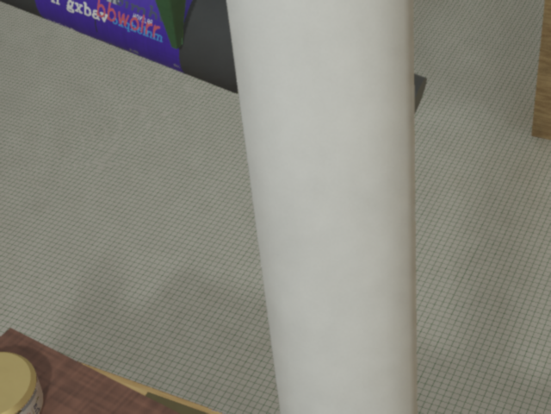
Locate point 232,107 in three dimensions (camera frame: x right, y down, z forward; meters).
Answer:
(-0.122, -0.279, 2.790)

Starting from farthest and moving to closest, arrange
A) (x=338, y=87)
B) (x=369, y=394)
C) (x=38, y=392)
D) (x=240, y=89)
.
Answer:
(x=38, y=392)
(x=369, y=394)
(x=240, y=89)
(x=338, y=87)

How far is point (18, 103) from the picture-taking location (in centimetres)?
289.6

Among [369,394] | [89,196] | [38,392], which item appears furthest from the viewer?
[89,196]

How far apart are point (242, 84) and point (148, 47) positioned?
0.336 m

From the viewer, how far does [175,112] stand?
279.3 cm

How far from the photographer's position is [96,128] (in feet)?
9.060

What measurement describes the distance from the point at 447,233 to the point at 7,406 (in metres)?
1.594

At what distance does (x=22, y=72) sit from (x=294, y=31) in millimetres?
2867

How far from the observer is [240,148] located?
2633 mm

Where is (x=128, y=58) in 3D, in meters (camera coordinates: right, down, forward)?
(-0.450, -0.455, 3.048)

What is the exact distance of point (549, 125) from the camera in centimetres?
252.3

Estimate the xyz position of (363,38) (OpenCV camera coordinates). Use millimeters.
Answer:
(27, -51, 303)

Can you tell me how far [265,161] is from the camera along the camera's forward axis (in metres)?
0.337

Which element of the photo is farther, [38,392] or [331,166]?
[38,392]

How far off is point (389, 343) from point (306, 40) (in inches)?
5.36

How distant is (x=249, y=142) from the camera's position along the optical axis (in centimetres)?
34.2

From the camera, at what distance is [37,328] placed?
7.138 ft

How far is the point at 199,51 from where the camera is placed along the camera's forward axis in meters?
0.633

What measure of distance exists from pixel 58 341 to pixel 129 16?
1.596 metres

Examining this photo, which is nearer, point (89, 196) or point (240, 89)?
point (240, 89)

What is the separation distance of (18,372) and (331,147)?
627 mm

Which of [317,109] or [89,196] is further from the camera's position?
[89,196]
